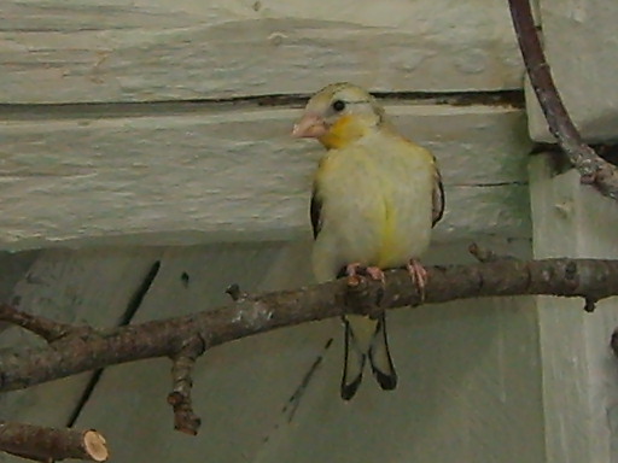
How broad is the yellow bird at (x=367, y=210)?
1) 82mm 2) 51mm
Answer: 2) 51mm
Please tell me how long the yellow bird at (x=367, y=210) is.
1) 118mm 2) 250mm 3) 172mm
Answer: 1) 118mm
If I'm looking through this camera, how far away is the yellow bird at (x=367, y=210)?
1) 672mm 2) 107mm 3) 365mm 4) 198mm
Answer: 1) 672mm
